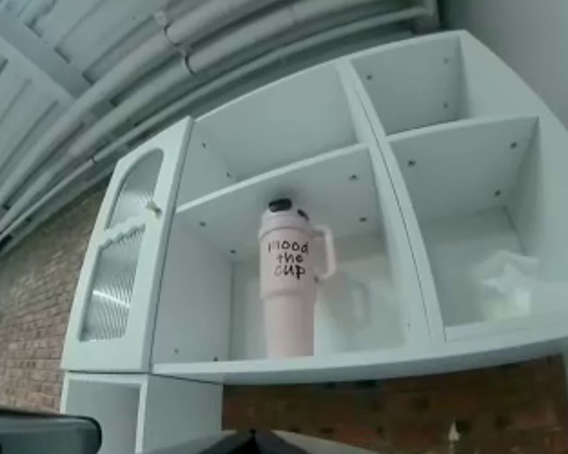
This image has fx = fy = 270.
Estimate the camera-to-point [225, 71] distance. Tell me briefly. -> It's about 1198 mm away.
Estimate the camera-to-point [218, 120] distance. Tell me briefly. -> It's about 711 mm away.
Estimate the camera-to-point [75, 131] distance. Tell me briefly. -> It's about 1339 mm away.
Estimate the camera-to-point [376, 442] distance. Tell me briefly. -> It's about 471 mm away.
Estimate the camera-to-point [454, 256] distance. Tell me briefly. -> It's about 548 mm away.
